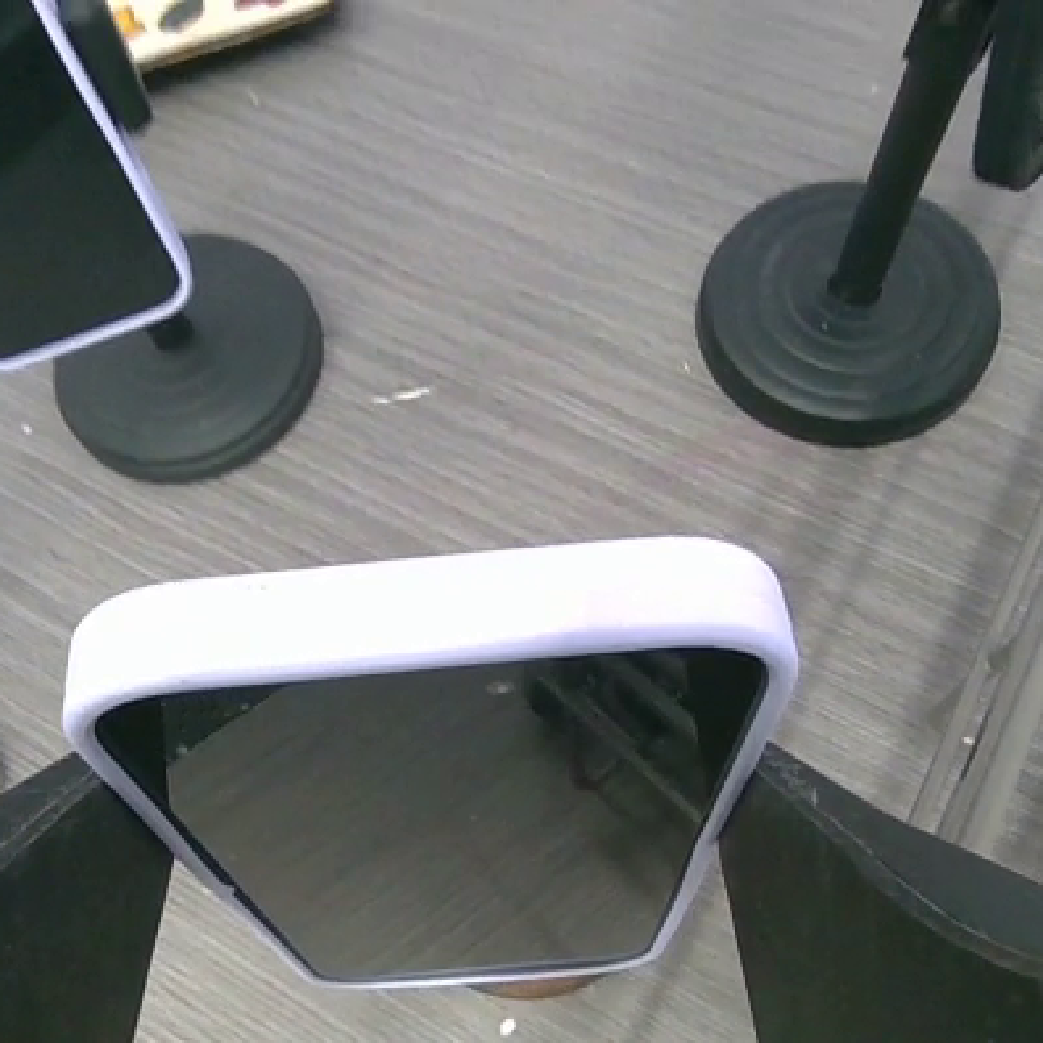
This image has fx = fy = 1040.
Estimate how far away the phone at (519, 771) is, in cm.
12.0
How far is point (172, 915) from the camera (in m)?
0.358
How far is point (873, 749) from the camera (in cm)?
34.9
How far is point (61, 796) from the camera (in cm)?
11.0
